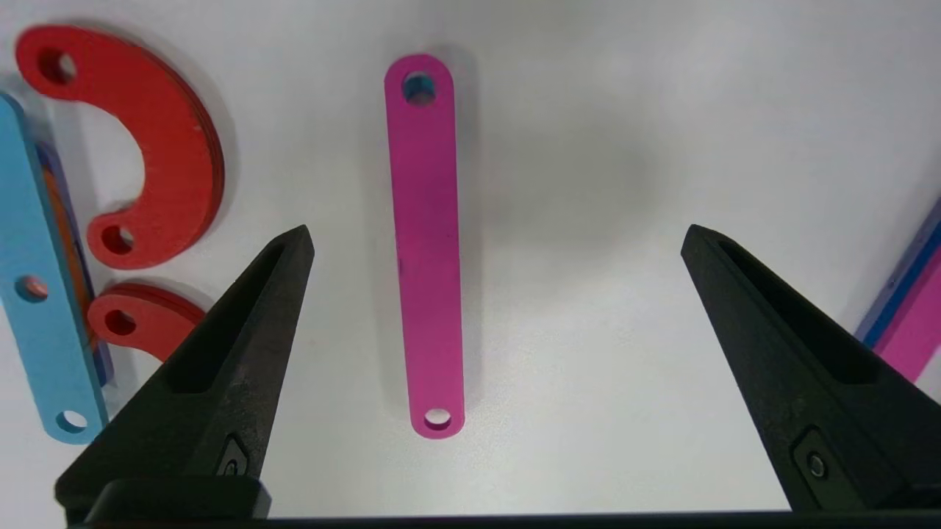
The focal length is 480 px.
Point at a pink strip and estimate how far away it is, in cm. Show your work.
Location: (426, 242)
Endpoints: (417, 54), (443, 438)
Size in the image = √((443 - 417)² + (438 - 54)²) = 385 px
True size ≈ 13.0 cm
Distance from the camera = focal length · true size / size in the image = 480 · 13.0 / 385 = 16.2 cm
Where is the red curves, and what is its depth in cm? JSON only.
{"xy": [155, 155], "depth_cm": 13.9}
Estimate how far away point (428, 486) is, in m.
0.195
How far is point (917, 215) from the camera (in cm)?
16.4
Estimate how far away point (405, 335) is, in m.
0.163
